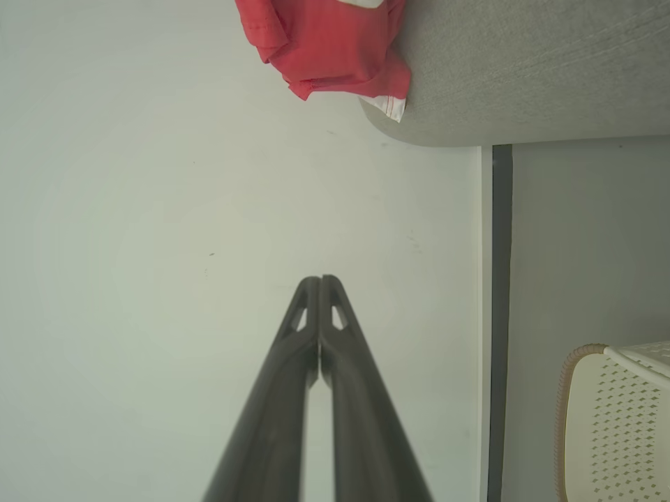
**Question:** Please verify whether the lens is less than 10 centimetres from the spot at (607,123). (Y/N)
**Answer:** N

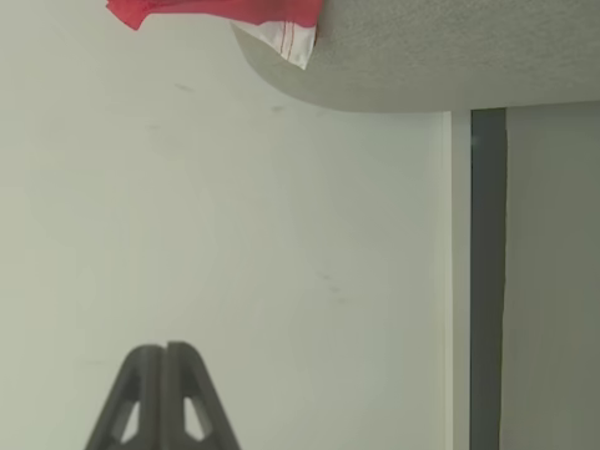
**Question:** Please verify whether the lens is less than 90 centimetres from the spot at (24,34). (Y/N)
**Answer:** Y

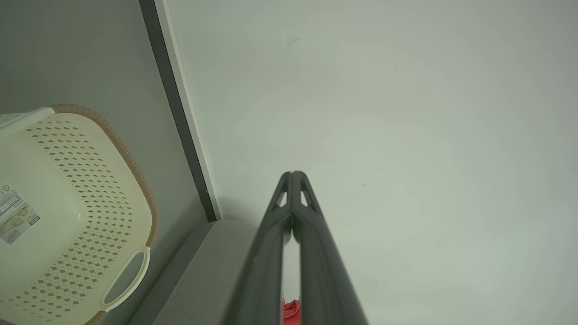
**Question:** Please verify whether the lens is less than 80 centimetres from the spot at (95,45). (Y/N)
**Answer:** Y

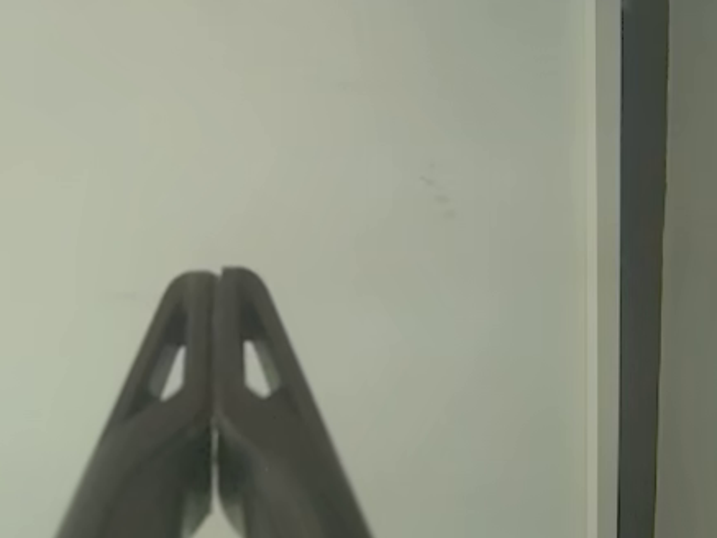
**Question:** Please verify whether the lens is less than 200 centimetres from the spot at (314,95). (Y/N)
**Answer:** Y

